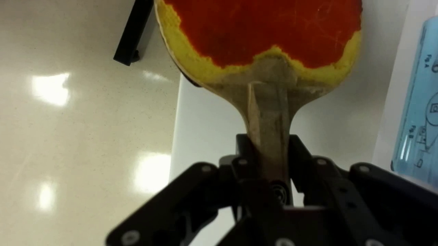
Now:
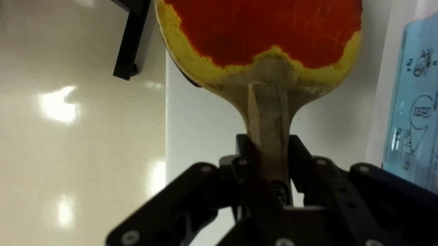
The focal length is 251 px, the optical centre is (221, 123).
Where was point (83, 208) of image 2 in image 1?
[68, 191]
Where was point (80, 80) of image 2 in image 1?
[78, 61]
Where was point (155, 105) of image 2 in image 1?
[152, 94]
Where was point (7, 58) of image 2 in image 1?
[4, 30]
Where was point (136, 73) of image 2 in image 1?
[137, 60]
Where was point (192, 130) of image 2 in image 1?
[206, 105]
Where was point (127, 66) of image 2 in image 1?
[129, 52]
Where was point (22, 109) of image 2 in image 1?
[14, 84]
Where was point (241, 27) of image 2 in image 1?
moved
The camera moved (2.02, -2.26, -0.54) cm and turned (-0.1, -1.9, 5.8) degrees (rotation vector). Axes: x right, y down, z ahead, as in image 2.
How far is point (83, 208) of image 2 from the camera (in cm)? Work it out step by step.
In image 1: (68, 191)
Lens distortion: small
With the camera's turn undone = (68, 191) rotated by (0.1, 1.9, -5.8) degrees = (87, 204)
Disparity in x = 87 − 83 = 4 px, too small to triangulate
Depth ≈ 124.8 cm
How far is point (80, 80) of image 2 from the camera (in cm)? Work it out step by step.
In image 1: (78, 61)
Lens distortion: small
With the camera's turn undone = (78, 61) rotated by (0.1, 1.9, -5.8) degrees = (83, 76)
Disparity in y = 76 − 80 = -4 px, too small to triangulate
Depth ≈ 120.4 cm
